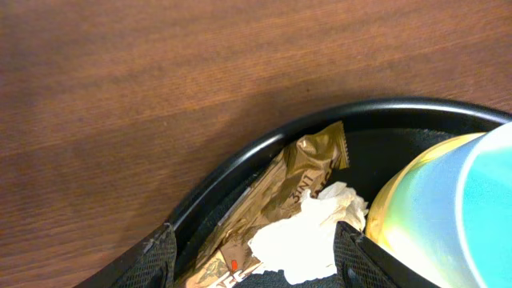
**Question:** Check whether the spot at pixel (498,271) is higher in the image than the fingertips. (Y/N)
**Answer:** N.

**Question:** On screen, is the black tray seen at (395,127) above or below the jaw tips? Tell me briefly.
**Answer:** The black tray seen at (395,127) appears above the jaw tips in the picture.

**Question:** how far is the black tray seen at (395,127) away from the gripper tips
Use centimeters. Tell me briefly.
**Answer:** The black tray seen at (395,127) is 13.7 centimetres away.

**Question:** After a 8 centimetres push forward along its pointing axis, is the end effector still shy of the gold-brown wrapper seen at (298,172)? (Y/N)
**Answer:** N.

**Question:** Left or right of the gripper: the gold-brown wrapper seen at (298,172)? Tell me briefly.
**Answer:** Looks like right.

